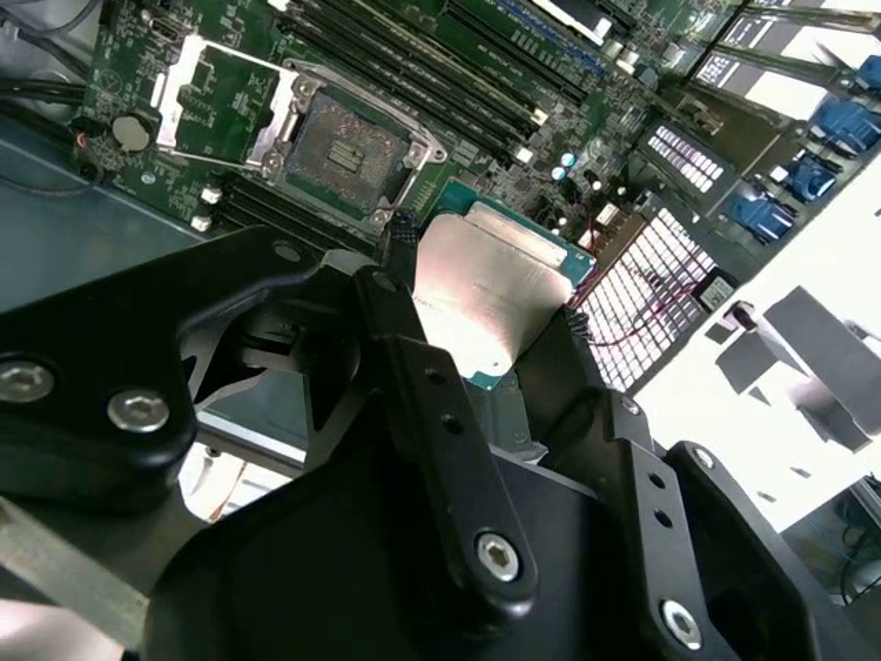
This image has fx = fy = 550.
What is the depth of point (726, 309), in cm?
20.6
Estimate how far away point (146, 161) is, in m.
0.33
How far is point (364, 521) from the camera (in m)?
0.07
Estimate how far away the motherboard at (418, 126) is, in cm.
31.3
